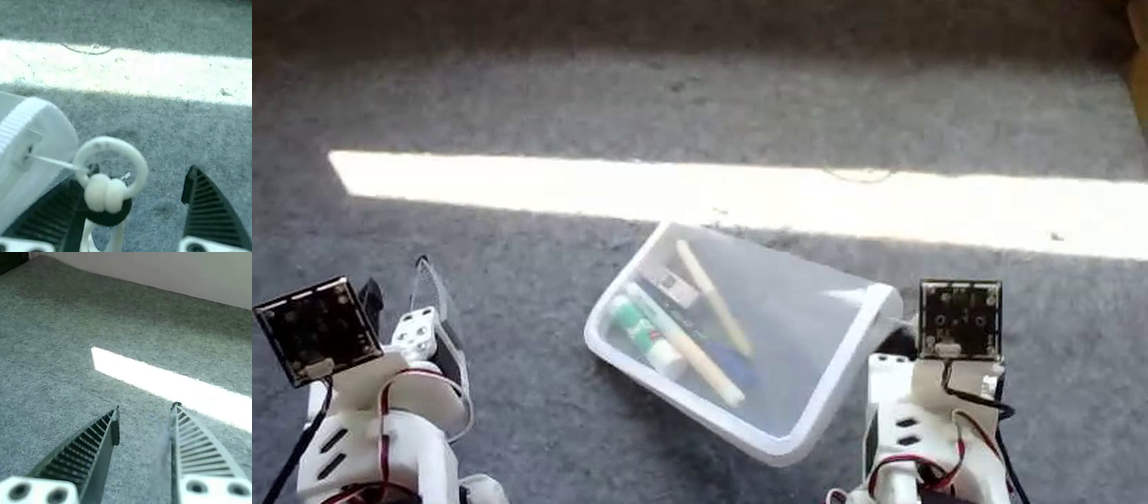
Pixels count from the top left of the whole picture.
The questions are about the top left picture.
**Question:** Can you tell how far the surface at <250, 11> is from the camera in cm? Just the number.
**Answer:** 37.4

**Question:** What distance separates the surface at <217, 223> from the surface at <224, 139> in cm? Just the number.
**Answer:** 18.5

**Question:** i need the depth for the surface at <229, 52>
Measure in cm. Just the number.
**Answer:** 32.1

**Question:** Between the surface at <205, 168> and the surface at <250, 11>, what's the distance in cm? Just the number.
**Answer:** 28.2

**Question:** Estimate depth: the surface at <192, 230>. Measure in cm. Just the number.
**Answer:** 8.3

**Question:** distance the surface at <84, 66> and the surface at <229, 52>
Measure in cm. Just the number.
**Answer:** 19.4

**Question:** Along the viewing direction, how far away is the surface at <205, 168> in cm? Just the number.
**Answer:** 23.5

